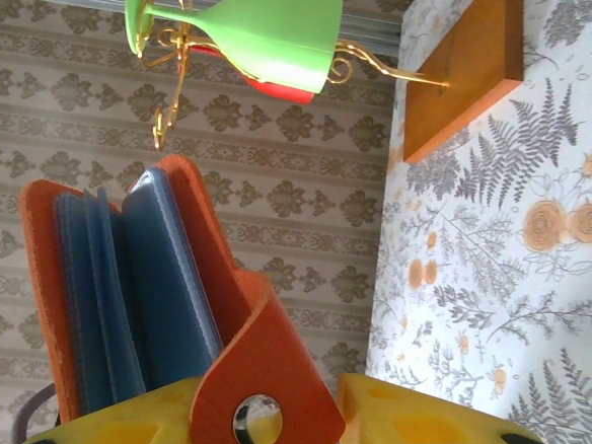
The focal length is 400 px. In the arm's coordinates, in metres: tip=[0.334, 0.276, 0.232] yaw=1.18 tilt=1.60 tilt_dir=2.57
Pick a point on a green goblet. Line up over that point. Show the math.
Green goblet: at (247, 35)
Spot straight below the gripper: right of the picture
Offset right in the picture ~ 0.138 m (as if seen from straight overhead; perspective puts the point's pixel left of the landing spot)
Offset up in the picture ~ 0.274 m
Picture right, in the arm's axes = (cos(yaw), sin(yaw)) = (cos(1.18), sin(1.18)) = (0.381, 0.925)
Picture up, in the arm's axes = (-sin(yaw), cos(yaw)) = (-0.925, 0.381)
Move = offset right * picture right + offset up * picture up = 0.138 * (0.381, 0.925) + 0.274 * (-0.925, 0.381) = (-0.201, 0.232) m
New position = tip + move = (0.334, 0.276) + (-0.201, 0.232) = (0.133, 0.508) m
Distance to move = sqrt((-0.201)**2 + 0.232**2) = 0.307 m
Lined up already (within 0.02 m)? 0.307 >= 0.02, so no
